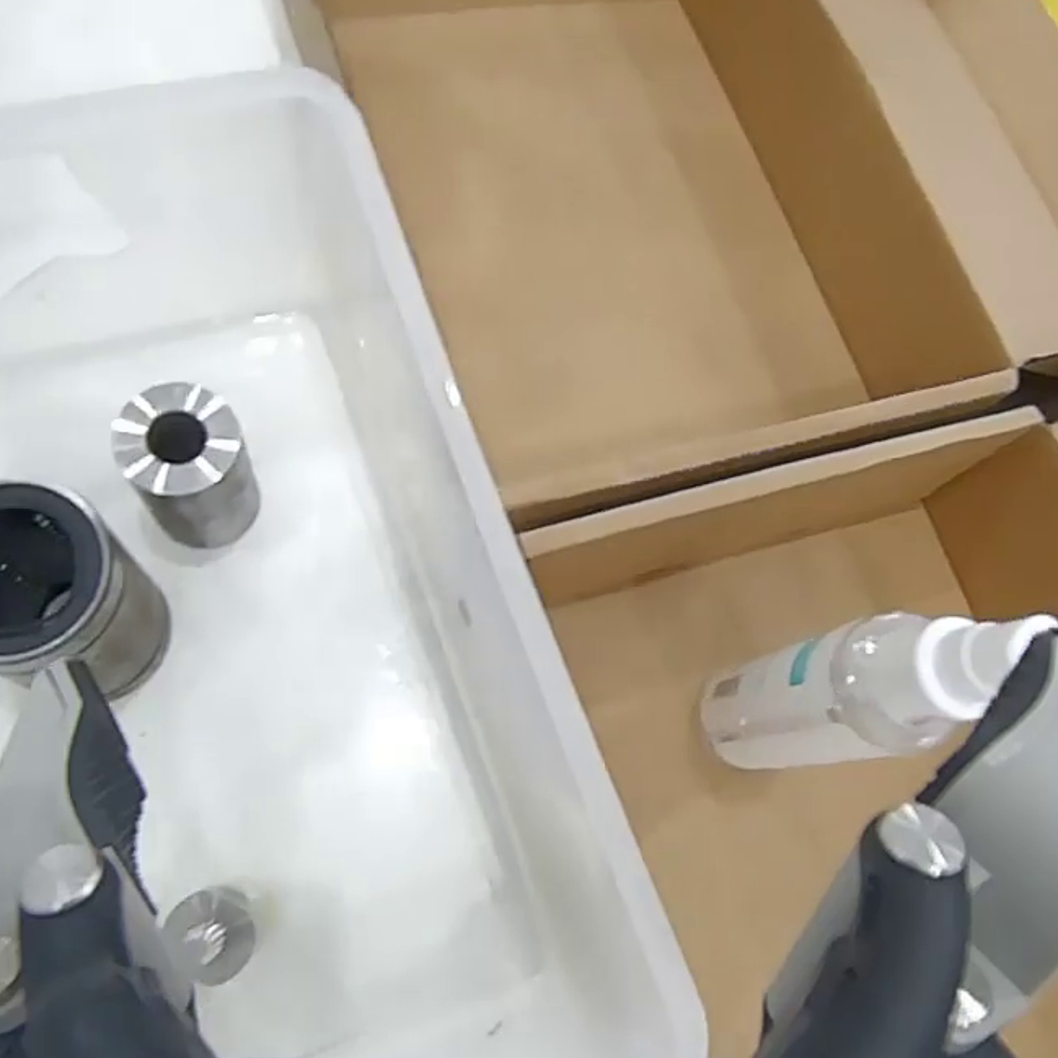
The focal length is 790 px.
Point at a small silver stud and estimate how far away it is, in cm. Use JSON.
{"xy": [211, 926], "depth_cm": 20.8}
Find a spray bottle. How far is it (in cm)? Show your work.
Pixel: (812, 696)
Opposite edges: (871, 616), (888, 757)
Span in pixels = √((888 - 871)² + (757 - 616)²) = 142 px
Actual span ≈ 3.9 cm
Depth = focal length · actual span / span in pixels = 790 · 3.9 / 142 = 21.7 cm
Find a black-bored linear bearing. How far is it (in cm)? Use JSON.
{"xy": [33, 584], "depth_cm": 24.3}
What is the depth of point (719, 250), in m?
0.36
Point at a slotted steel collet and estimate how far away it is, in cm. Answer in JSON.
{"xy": [181, 467], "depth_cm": 23.6}
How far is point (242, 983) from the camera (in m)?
0.25
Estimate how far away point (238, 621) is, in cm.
27.6
